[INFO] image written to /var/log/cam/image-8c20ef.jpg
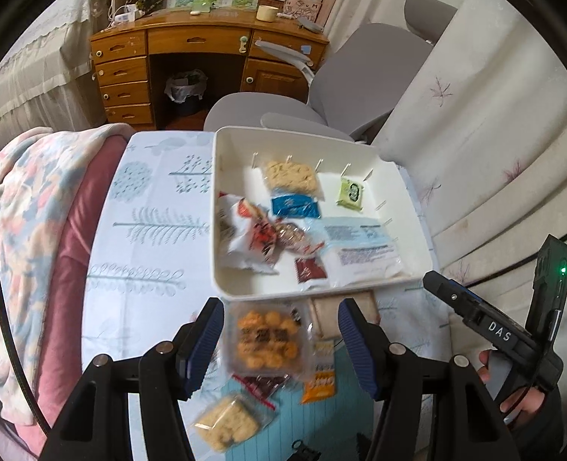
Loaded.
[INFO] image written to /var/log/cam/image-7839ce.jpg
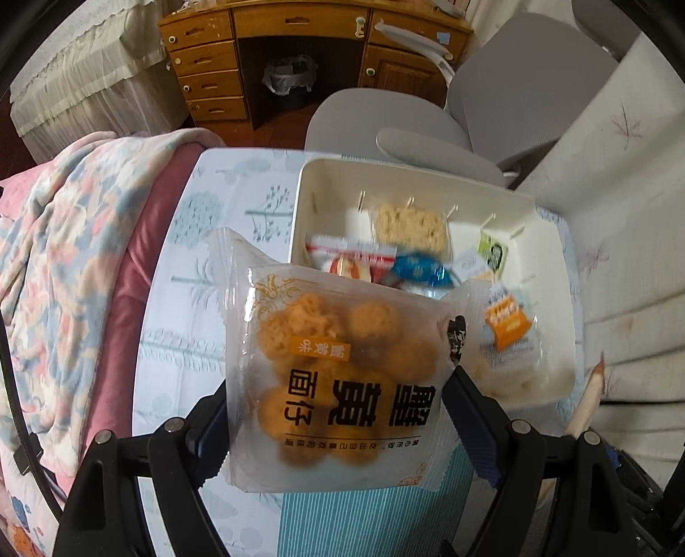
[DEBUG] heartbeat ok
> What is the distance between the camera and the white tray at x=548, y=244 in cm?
27.8 centimeters
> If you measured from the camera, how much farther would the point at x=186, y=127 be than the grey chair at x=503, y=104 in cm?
69.6 centimeters
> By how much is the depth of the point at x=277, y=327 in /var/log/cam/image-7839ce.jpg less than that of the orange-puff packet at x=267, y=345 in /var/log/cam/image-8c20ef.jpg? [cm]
14.8 centimeters
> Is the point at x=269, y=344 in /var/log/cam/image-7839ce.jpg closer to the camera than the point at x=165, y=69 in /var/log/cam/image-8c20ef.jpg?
yep
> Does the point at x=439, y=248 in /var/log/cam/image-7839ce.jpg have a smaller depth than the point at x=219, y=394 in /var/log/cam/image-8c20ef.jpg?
nope
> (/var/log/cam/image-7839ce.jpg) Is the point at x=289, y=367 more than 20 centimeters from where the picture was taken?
nope
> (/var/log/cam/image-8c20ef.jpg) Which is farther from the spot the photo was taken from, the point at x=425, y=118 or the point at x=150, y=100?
the point at x=150, y=100
